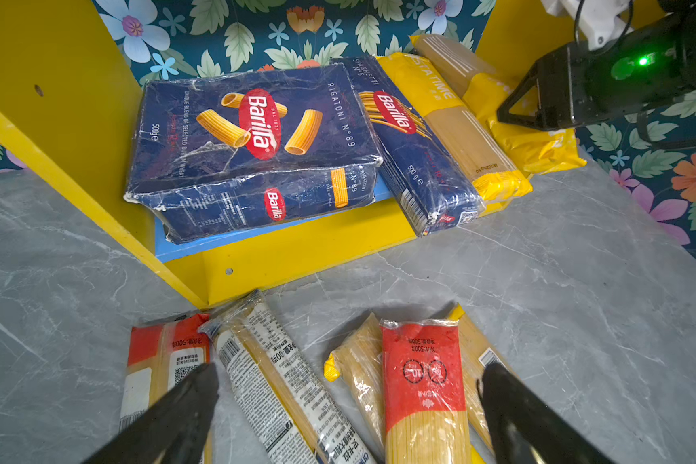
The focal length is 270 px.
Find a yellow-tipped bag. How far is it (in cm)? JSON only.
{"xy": [540, 151], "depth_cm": 29.2}
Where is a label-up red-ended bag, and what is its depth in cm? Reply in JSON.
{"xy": [427, 427], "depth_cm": 26.5}
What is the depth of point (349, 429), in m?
0.292
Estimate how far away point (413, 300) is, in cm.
39.0
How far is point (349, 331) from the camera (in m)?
0.362
